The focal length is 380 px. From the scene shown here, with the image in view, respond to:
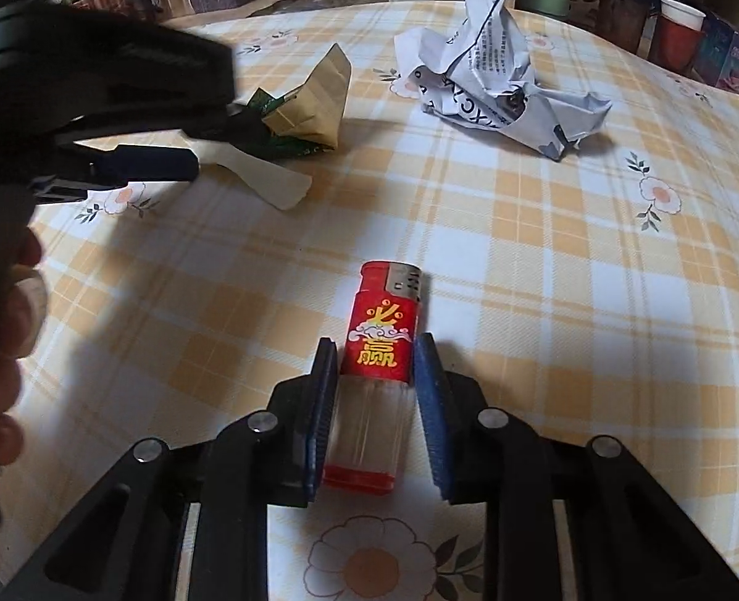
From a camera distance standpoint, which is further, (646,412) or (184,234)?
(184,234)

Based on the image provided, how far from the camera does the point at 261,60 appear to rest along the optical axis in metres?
0.281

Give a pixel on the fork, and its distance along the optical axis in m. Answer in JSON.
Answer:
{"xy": [276, 183], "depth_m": 0.185}

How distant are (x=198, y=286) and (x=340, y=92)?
0.119m

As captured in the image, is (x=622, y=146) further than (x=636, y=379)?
Yes

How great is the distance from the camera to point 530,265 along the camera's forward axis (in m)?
0.151

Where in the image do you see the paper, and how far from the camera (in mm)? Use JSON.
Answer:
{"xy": [492, 71], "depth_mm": 171}

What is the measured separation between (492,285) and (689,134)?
255 millimetres

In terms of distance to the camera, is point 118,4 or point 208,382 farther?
point 118,4

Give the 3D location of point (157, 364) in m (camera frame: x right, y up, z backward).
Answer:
(-0.085, -0.028, -0.135)

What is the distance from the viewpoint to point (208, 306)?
0.488ft

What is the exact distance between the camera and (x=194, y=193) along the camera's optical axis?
187 millimetres

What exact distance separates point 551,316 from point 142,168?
0.201 meters

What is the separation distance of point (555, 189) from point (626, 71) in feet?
0.764

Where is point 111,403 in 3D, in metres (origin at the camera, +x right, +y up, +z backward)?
(-0.105, -0.045, -0.126)

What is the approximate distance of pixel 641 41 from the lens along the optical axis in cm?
30.7

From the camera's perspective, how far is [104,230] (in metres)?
0.178

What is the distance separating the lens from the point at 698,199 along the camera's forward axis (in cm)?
16.7

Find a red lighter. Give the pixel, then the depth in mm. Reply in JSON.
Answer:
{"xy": [384, 325], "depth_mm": 131}

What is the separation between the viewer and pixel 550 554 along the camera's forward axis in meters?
0.046

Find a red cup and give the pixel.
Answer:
(677, 34)
